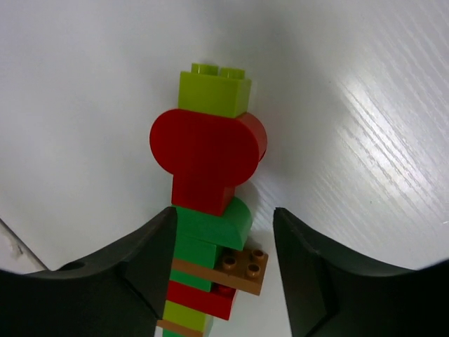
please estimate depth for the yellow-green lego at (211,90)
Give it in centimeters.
13.9
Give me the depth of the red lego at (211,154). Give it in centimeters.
14.8
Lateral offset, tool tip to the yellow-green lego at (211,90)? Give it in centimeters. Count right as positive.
-0.6
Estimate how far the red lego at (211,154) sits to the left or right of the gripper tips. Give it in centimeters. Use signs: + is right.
-0.7
